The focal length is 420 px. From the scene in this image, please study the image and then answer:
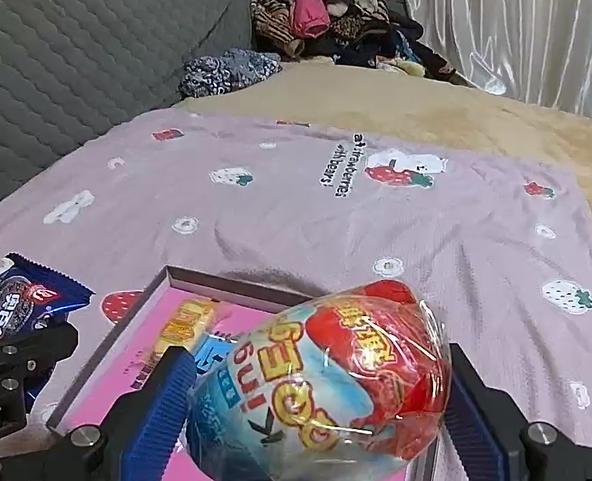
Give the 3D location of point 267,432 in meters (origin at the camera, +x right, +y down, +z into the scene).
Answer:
(-0.006, 0.041, 0.081)

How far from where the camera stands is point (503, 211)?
0.595 m

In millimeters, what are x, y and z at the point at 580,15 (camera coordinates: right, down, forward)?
(1654, -1334, 1729)

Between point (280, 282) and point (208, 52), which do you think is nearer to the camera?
point (280, 282)

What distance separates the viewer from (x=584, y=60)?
6.111 feet

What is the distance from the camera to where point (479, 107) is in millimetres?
1123

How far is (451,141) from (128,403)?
3.005 feet

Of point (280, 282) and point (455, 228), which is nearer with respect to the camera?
point (280, 282)

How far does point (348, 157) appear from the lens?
2.426 feet

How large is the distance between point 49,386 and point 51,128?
64.7 cm

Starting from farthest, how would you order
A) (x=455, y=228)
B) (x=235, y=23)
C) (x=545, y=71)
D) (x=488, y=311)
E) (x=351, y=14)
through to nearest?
(x=545, y=71)
(x=351, y=14)
(x=235, y=23)
(x=455, y=228)
(x=488, y=311)

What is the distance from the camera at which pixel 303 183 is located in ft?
2.134

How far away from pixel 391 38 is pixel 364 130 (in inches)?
41.88

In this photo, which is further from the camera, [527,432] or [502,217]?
[502,217]

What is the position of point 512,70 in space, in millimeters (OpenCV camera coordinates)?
(1242, -987, 2006)

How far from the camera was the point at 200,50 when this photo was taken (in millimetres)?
1245

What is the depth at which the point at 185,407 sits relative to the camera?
0.102m

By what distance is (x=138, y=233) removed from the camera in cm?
53.3

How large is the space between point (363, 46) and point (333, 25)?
0.541 ft

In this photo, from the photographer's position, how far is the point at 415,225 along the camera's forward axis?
55.5cm

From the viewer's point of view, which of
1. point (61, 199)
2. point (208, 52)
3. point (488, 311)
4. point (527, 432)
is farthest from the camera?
point (208, 52)

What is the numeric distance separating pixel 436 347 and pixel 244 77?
1.250 meters

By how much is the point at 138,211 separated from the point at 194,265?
0.160 m
